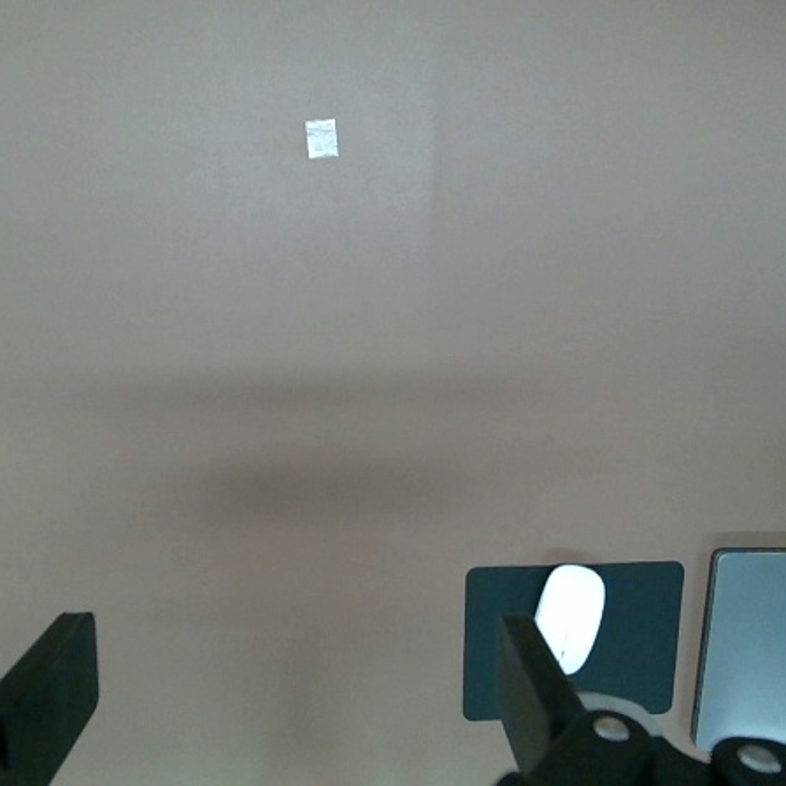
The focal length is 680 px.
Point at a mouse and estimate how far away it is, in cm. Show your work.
Position in the image: (571, 606)
Edge pixels: (536, 609), (599, 627)
Apparent size = sqrt((599 - 536)**2 + (627 - 609)**2) = 66 px
Physical size ~ 6.2 cm
Depth = focal length * physical size / apparent size = 680 * 6.2 / 66 = 63.9 cm
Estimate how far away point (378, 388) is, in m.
0.59
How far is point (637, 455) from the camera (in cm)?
61.3
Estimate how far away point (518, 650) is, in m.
0.13
